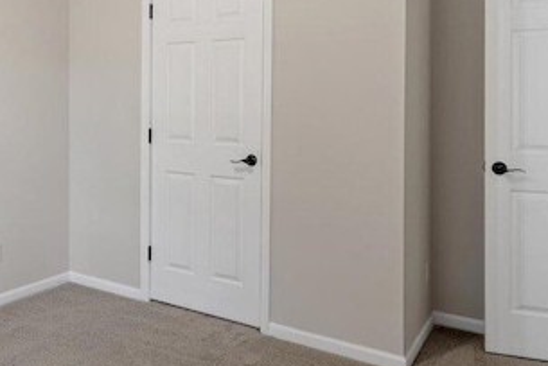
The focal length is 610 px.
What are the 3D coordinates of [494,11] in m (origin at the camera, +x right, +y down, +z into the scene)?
(1.09, -0.87, 3.24)

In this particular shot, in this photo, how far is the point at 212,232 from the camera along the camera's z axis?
146 inches

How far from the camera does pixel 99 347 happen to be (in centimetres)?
325

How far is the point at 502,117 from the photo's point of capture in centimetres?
331

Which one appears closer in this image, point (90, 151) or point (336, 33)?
point (336, 33)

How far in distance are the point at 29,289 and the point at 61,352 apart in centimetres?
98

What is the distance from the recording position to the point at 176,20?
3.63m

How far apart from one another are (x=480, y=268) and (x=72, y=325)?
229 cm

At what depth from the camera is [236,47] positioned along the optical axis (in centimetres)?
345

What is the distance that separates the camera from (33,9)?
12.3 feet

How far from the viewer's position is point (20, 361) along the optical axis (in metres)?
3.03

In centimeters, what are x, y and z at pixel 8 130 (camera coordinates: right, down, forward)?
(-172, -33, 371)

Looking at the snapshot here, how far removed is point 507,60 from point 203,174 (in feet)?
5.65

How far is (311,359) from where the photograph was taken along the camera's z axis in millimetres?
3258

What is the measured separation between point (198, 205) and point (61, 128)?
3.91 feet

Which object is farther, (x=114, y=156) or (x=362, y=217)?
(x=114, y=156)

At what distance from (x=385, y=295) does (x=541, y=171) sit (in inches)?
38.8

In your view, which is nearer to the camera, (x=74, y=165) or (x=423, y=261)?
(x=423, y=261)

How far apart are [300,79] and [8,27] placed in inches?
75.5

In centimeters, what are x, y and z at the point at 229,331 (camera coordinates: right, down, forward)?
(-27, 82, 356)

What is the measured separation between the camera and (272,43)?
10.8 ft
